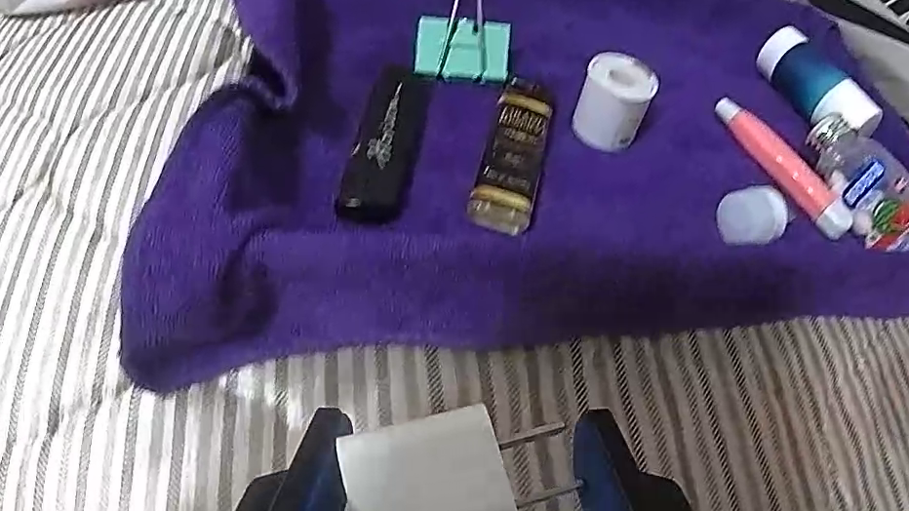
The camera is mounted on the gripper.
The width of the white tape roll at [615, 94] is 3 centimetres.
Looking through the camera, the pink pen at [800, 181] is about 24 centimetres away.
distance from the pink pen at [800, 181] to the white tape roll at [615, 94] is roughly 10 centimetres
